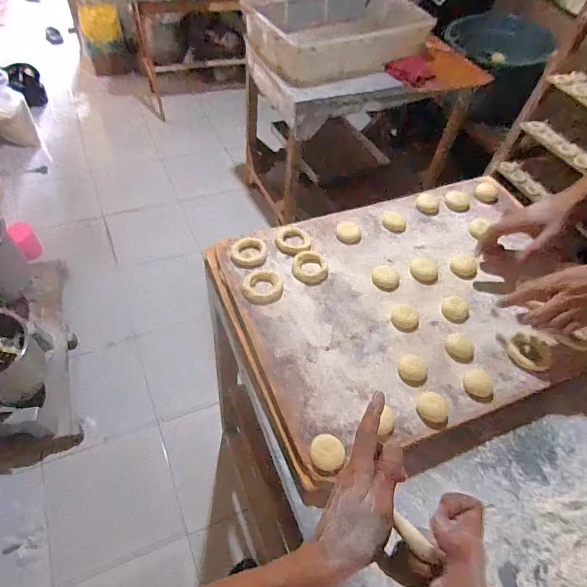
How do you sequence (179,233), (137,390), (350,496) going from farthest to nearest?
(179,233), (137,390), (350,496)

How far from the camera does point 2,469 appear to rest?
1.141 m

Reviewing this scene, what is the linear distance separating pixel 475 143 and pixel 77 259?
6.586ft

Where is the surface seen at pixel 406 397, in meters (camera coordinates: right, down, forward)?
(0.154, 0.144, 0.522)

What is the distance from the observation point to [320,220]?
0.732 meters

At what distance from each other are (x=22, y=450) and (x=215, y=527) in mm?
671

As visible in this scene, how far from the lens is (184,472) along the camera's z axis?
1340mm

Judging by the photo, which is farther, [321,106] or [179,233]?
[179,233]

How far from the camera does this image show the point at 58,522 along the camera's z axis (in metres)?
1.133

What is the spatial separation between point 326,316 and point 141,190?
6.404 feet

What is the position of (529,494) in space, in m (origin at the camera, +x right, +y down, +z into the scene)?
(0.305, 0.262, 0.487)

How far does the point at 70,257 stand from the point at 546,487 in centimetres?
209.0

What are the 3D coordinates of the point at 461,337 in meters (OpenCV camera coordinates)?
(0.252, 0.070, 0.591)

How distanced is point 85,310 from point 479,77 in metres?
1.841

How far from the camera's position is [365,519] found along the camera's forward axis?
0.302m

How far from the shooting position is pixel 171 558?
1.195 m

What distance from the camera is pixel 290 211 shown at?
6.034ft

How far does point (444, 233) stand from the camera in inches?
28.60

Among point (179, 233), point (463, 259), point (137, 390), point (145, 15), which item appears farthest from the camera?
point (145, 15)

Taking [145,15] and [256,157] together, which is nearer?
[256,157]

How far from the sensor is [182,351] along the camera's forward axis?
1659 millimetres

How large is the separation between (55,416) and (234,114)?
6.148 ft
